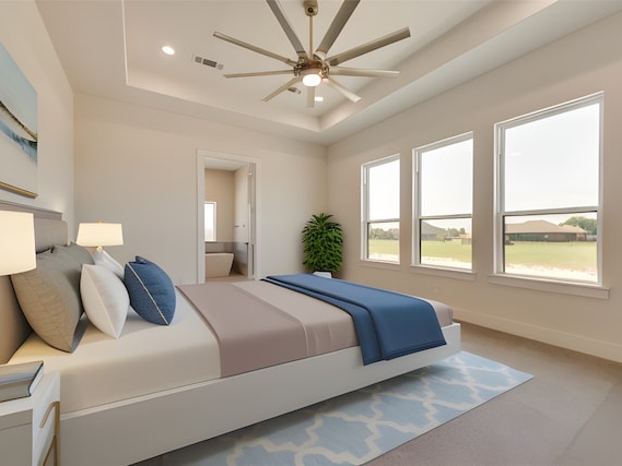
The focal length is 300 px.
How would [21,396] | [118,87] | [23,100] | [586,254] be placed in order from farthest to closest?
[118,87] → [586,254] → [23,100] → [21,396]

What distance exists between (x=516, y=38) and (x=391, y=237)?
2963 mm

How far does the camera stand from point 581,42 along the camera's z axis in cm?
277

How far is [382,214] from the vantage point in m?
5.18

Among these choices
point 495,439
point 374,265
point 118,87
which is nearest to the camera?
point 495,439

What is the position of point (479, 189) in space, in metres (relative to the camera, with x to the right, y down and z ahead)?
(2.07, -0.54, 3.62)

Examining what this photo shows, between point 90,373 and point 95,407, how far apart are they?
143mm

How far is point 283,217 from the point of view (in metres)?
5.74

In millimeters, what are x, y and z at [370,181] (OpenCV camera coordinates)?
(1096, -952, 5473)

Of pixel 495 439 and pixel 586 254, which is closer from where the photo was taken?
pixel 495 439

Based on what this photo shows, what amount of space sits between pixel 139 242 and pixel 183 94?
225 centimetres

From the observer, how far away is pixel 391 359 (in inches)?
80.4

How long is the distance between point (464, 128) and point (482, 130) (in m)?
0.25

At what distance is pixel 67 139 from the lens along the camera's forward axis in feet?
11.7

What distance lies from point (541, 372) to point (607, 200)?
1646mm

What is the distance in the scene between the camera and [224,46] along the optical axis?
3480mm

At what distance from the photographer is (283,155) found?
225 inches

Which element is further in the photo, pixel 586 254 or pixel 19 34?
pixel 586 254

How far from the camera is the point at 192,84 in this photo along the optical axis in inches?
170

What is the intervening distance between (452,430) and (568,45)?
3596 mm

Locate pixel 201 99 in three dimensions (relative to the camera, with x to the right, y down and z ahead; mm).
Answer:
(-1608, -1967, 4386)

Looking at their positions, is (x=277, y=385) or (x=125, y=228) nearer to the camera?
(x=277, y=385)

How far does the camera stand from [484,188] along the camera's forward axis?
140 inches
